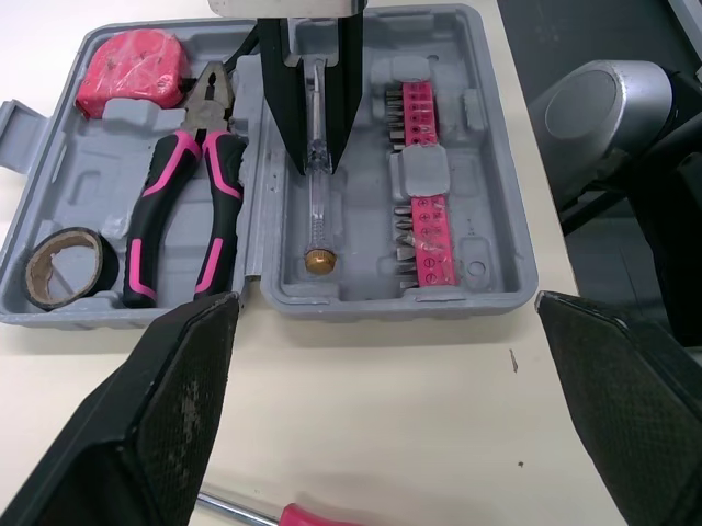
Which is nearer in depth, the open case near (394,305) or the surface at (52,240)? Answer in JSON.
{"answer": "open case near (394,305)"}
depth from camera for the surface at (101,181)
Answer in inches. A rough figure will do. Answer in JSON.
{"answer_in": 9}
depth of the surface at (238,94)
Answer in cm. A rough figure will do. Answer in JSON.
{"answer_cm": 25}
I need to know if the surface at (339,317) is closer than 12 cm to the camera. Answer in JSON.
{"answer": false}
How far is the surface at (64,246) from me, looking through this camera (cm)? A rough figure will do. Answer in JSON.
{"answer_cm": 21}
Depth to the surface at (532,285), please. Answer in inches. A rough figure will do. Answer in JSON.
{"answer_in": 7}
